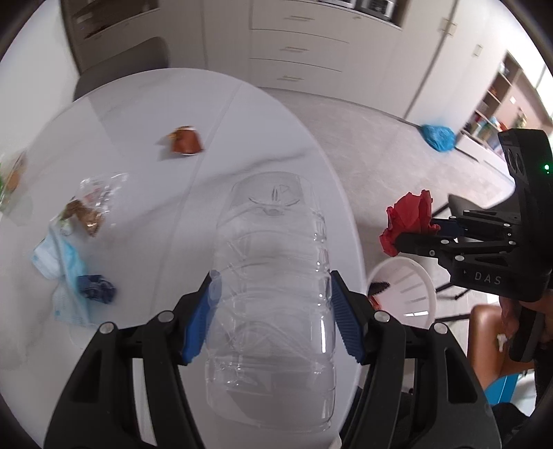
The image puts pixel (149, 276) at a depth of 218 mm.
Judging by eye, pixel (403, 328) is 63 mm from the camera.
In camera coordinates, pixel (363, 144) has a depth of 1433 mm.
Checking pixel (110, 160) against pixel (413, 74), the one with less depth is pixel (110, 160).
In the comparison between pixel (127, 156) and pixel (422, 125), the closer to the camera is pixel (127, 156).
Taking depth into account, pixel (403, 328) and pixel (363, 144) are 1650 mm apart.
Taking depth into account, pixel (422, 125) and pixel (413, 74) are 627 mm apart.
